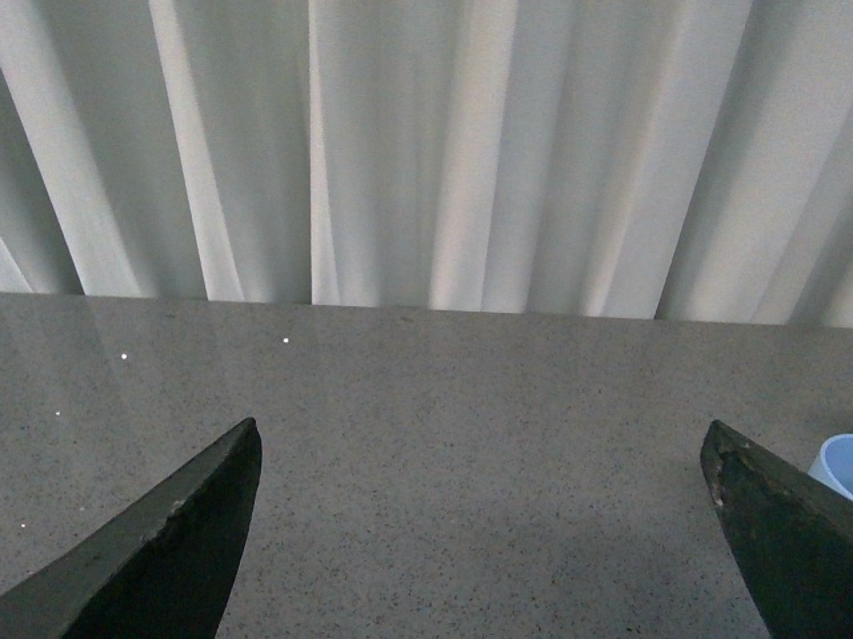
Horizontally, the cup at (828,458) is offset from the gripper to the right.
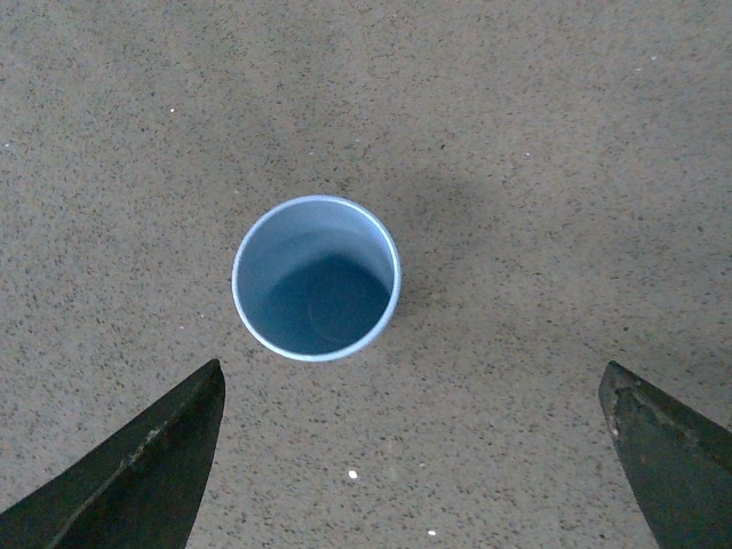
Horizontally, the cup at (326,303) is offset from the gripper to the left.
